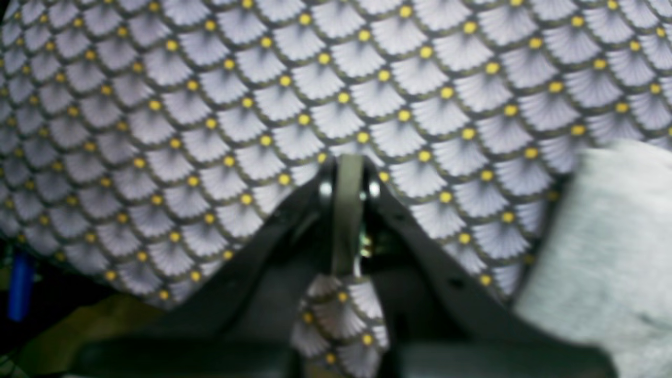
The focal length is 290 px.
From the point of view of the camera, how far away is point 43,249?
19.7cm

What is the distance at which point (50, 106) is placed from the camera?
0.634ft

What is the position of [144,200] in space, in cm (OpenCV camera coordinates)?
(-13.1, 0.6, 18.9)

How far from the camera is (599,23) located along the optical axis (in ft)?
0.52

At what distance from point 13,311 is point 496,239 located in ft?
1.37

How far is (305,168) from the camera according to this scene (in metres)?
0.18

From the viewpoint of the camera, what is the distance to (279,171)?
0.18m

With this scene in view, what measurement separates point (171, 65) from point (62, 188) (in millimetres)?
115

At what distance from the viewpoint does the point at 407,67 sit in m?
0.17

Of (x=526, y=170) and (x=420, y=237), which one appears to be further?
(x=526, y=170)

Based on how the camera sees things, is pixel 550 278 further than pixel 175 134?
No

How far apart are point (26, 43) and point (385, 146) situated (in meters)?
0.26

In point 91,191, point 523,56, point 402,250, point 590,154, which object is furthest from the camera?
point 91,191

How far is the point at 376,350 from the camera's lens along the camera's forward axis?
0.17 metres

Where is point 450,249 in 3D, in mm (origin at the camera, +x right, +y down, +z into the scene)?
(64, 34, 167)

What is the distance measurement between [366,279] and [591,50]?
0.18 metres

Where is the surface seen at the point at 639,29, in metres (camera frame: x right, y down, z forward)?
(0.166, -0.091, 0.155)

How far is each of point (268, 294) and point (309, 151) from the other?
0.12 meters

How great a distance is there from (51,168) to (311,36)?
20.0 cm

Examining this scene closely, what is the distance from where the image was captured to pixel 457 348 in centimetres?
4.0

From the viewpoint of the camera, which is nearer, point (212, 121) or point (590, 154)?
point (590, 154)

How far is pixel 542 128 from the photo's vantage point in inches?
6.36

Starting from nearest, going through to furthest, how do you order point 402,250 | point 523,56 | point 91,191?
point 402,250
point 523,56
point 91,191
